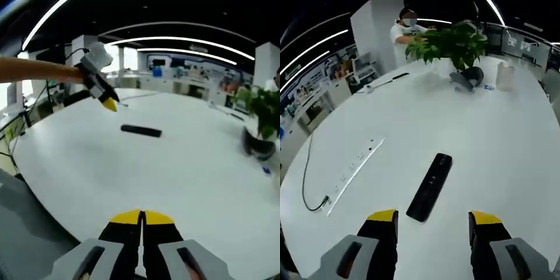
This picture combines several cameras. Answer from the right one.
### Measure the width of the long black remote control at pixel <430, 186> from the image. Give it in centimetres. Number only.
4.0

### What depth would a depth sensor at the camera report for the white table at pixel <492, 146>? Give it in centimetres. Number only.
28.9

